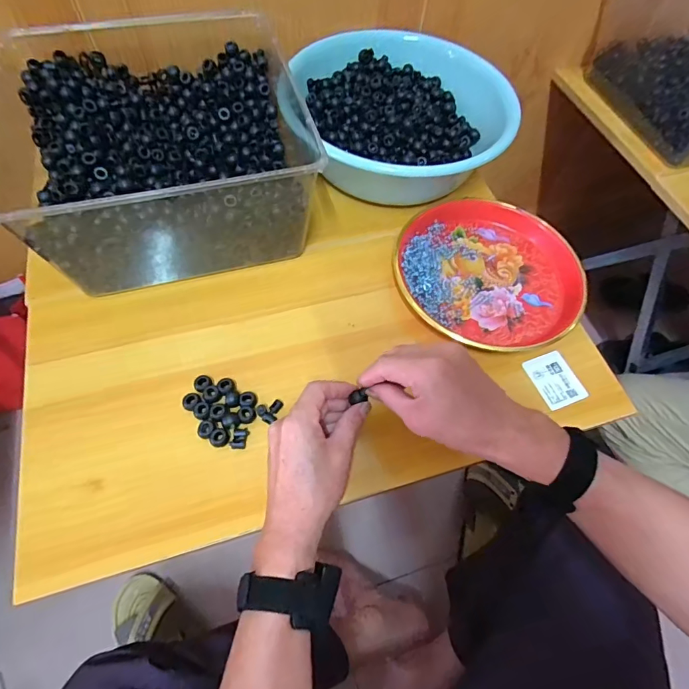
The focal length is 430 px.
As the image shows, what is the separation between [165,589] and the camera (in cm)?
73.3

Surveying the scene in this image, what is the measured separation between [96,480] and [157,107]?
1.459 ft

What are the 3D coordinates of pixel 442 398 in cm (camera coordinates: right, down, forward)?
(7.3, 4.0, 32.2)

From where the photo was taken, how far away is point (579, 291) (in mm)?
501

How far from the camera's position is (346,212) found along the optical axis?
0.58 metres

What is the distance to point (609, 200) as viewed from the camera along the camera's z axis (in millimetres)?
958

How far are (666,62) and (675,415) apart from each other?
1.880 feet

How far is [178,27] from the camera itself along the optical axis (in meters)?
0.55

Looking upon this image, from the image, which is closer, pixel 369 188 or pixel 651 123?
pixel 369 188

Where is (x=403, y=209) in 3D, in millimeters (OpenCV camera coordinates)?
(78, -180, 577)

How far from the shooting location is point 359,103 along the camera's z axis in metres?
0.57

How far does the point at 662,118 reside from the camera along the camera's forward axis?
0.64 metres

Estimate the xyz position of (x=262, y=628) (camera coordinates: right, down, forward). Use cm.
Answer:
(-5.6, 19.4, 29.6)

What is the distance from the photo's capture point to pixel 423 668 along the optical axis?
1.964ft

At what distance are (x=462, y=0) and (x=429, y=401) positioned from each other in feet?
2.06

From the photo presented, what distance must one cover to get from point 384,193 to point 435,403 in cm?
34.2

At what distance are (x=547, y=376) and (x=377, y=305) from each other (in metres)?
0.20

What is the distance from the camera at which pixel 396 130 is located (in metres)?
0.57

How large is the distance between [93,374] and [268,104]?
14.93 inches

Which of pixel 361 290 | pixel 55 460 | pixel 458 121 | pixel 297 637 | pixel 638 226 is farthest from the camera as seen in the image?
pixel 638 226

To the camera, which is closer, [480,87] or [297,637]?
[297,637]

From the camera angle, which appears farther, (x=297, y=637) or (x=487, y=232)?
(x=487, y=232)

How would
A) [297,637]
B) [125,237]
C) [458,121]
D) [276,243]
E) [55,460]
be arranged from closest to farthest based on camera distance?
[297,637], [55,460], [125,237], [276,243], [458,121]
